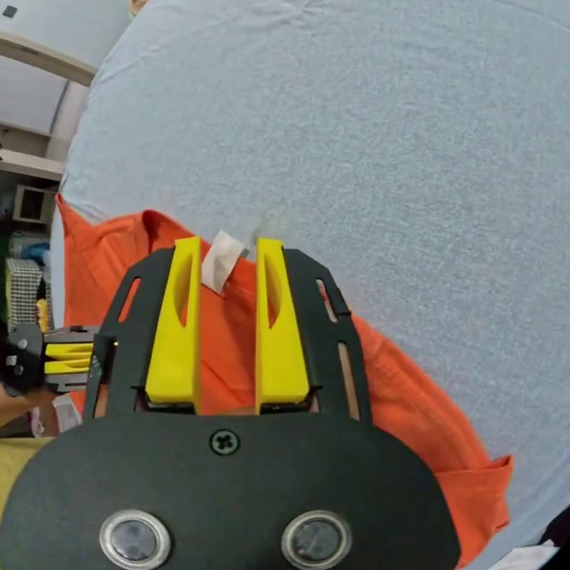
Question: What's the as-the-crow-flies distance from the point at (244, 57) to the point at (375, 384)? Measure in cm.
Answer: 40.1

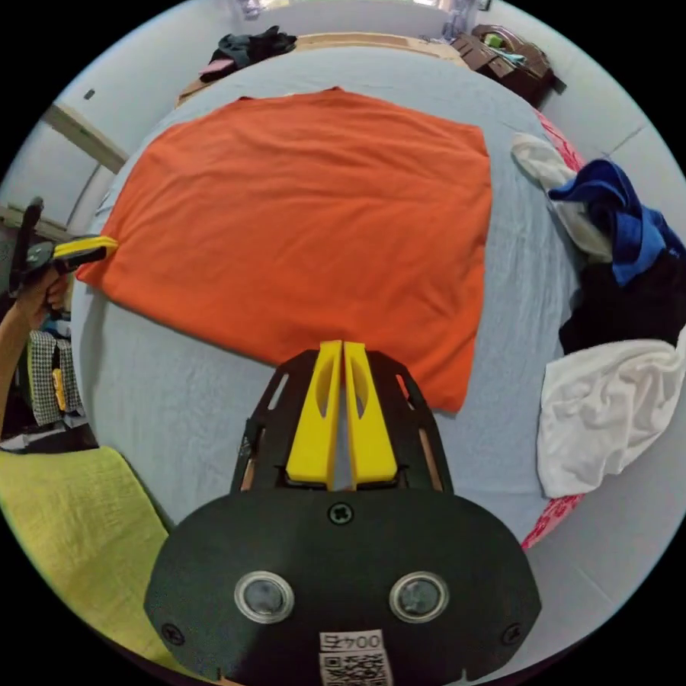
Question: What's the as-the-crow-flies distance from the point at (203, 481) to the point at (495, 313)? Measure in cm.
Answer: 44.8

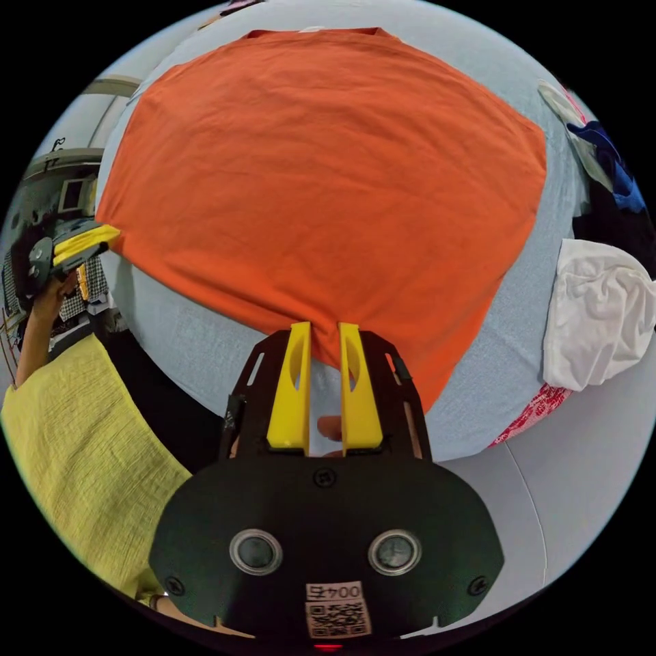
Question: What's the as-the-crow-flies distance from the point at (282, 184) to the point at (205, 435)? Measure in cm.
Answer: 45.7

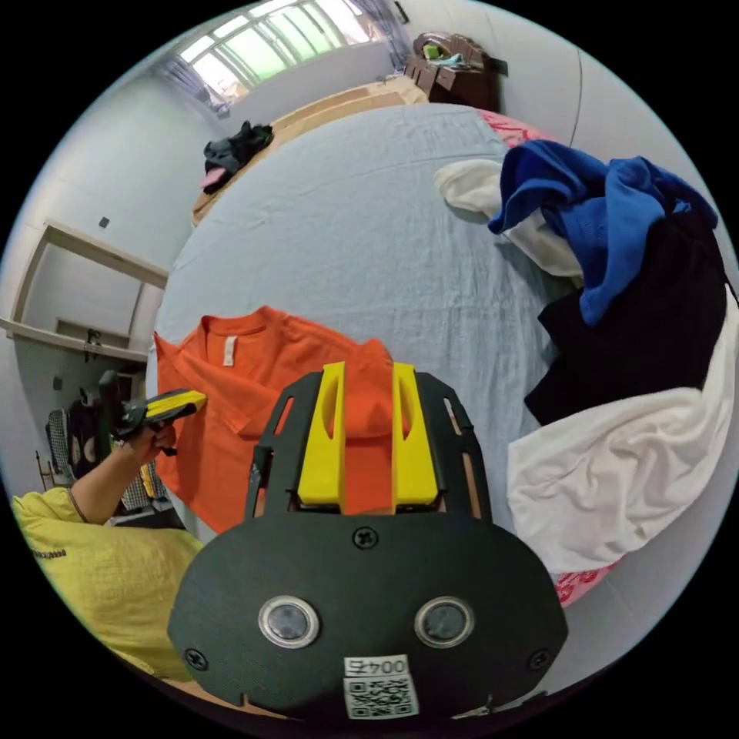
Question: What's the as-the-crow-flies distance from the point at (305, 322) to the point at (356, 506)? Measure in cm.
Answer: 27.7

